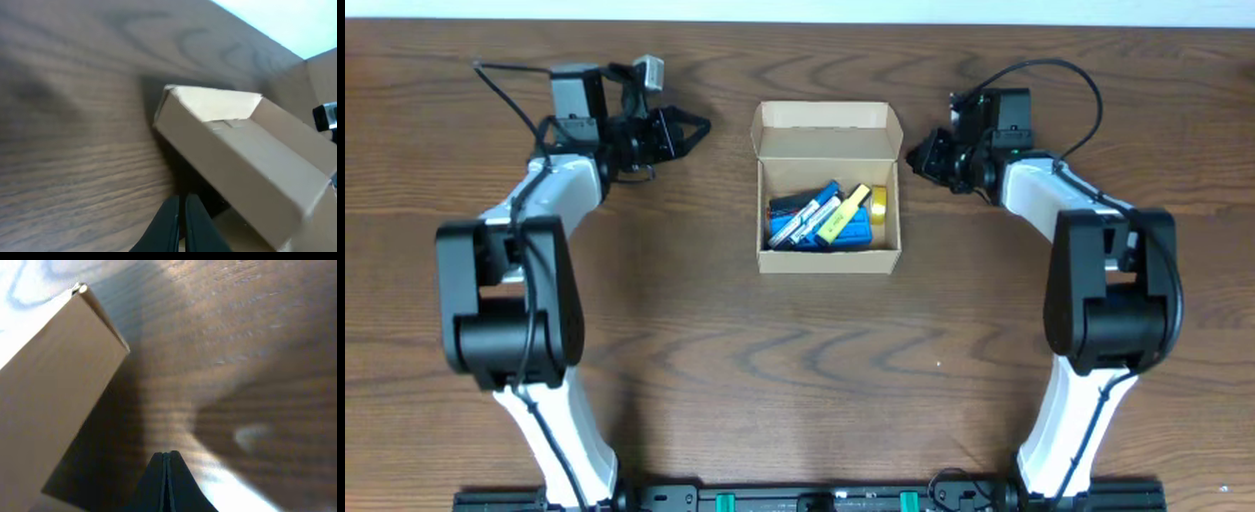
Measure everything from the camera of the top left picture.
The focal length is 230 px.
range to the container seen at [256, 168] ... 16.3 cm
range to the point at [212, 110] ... 26.8 cm
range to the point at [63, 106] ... 17.2 cm
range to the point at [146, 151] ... 21.4 cm
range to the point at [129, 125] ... 20.9 cm
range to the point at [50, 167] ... 15.5 cm
